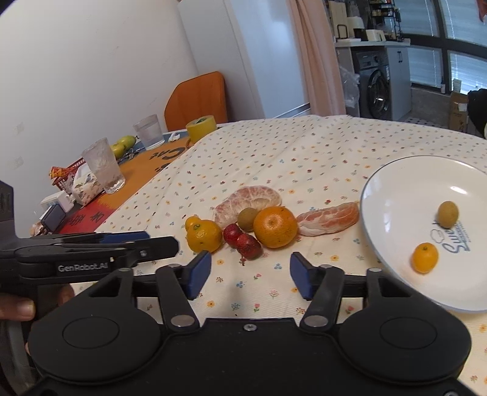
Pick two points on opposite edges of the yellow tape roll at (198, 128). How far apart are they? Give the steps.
Physical size ≈ 8.0 cm
Edge pixels: (188, 135), (214, 118)
Apparent size = √((214 - 188)² + (135 - 118)²) = 31 px
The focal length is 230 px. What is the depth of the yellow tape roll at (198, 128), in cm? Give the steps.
Depth = focal length · physical size / apparent size = 230 · 8.0 / 31 = 59.4 cm
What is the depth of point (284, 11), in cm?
83.9
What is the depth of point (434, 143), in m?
0.302
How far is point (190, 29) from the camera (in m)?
1.012
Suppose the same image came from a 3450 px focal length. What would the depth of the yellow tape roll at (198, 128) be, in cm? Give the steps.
Depth = focal length · physical size / apparent size = 3450 · 8.0 / 31 = 890.3 cm
